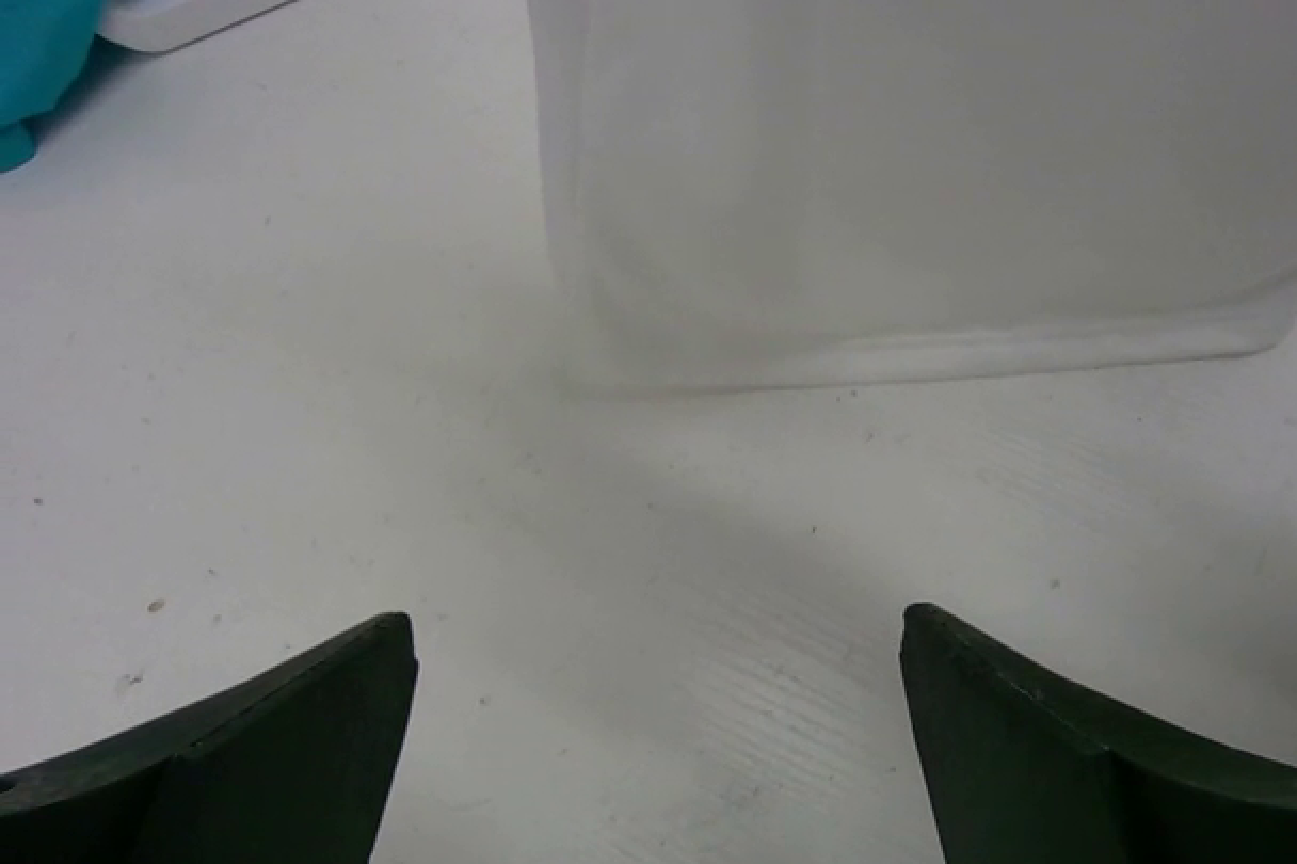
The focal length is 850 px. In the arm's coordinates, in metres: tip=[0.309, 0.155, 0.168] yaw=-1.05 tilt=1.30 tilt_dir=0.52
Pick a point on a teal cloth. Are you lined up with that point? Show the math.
Teal cloth: at (54, 58)
Going straight down, the gripper lands at: (685, 753)
Offset right in the picture: about -0.272 m
Offset up in the picture: about 0.294 m
Picture right, in the arm's axes = (cos(yaw), sin(yaw)) = (cos(-1.05), sin(-1.05)) = (0.498, -0.867)
Picture up, in the arm's axes = (-sin(yaw), cos(yaw)) = (0.867, 0.498)
Move = offset right * picture right + offset up * picture up = -0.272 * (0.498, -0.867) + 0.294 * (0.867, 0.498) = (0.119, 0.382) m
New position = tip + move = (0.309, 0.155) + (0.119, 0.382) = (0.428, 0.537) m
Length of the move = sqrt(0.119^2 + 0.382^2) = 0.400 m
Lined up (within 0.02 m)? 0.400 >= 0.02, so no
